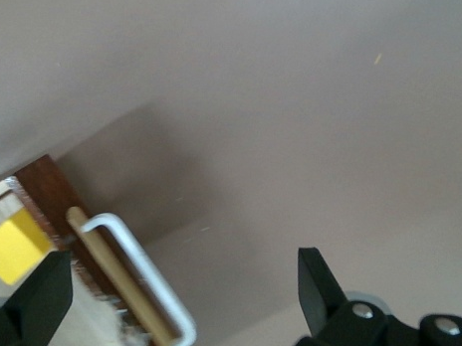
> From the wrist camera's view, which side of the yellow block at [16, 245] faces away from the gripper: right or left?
Left
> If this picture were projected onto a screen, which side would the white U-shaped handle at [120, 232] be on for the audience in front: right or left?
Left
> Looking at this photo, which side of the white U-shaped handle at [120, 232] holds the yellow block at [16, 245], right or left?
Left
